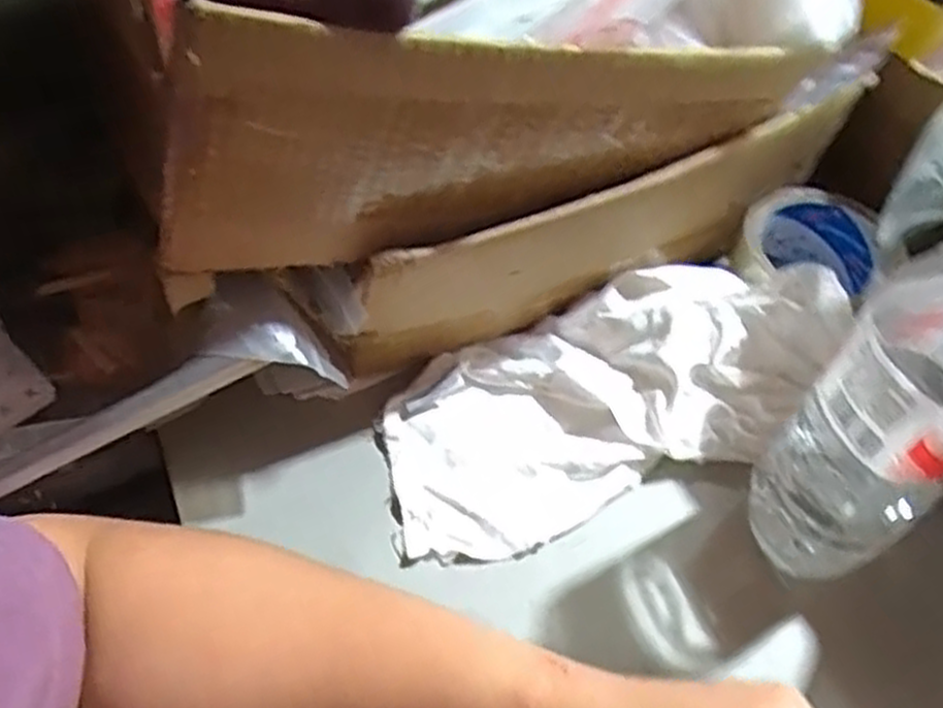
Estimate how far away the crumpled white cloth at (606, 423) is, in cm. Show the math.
Edge pixels: (392, 488), (849, 301)
True size ≈ 26.2 cm
Apparent size = √((849 − 392)² + (488 − 301)²) = 494 px
Focal length ≈ 830 px
Depth = focal length × true size / apparent size = 830 × 26.2 / 494 = 44.0 cm
